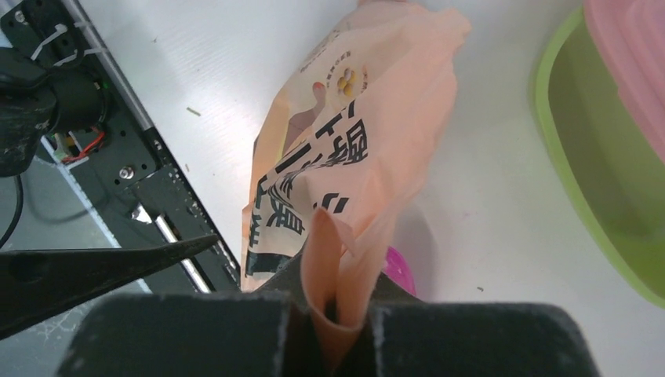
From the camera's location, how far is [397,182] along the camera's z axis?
12.0cm

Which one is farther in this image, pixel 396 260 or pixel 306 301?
pixel 396 260

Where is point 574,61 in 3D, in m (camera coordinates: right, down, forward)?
(0.217, -0.115, 0.304)

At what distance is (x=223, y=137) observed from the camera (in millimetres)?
363

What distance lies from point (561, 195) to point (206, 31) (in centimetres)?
39.4

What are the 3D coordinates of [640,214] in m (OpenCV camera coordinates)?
(0.306, 0.026, 0.335)

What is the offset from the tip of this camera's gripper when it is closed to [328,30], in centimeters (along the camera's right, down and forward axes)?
(-0.5, -16.8, 17.2)

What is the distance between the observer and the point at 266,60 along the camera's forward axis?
336 millimetres

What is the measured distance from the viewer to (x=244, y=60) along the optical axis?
1.109 ft

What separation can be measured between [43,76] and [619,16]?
1.366 feet

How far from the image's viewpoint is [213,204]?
38.7 centimetres

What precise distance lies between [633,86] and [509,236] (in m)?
0.19

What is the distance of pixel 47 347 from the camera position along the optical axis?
0.47m

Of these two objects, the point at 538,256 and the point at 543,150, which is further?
the point at 538,256

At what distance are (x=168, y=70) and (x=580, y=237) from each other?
0.47 meters

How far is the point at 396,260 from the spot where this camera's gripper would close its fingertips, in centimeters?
20.6

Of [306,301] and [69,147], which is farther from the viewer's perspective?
[69,147]

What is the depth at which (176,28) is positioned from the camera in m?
0.34

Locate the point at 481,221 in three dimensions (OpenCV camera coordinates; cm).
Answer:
(15.6, 3.4, 35.8)

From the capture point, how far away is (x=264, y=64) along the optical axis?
337 millimetres

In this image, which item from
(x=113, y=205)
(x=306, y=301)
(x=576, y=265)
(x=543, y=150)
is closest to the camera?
(x=306, y=301)

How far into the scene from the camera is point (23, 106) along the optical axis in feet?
0.83

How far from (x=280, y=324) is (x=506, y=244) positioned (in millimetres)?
383

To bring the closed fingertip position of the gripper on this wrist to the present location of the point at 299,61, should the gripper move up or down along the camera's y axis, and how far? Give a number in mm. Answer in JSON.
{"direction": "up", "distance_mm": 142}

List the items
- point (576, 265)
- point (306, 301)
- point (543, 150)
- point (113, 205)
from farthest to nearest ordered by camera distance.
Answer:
point (113, 205) > point (576, 265) > point (543, 150) > point (306, 301)

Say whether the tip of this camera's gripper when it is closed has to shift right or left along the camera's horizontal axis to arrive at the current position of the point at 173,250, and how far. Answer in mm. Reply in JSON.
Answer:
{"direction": "left", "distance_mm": 67}

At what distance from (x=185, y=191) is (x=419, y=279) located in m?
0.28
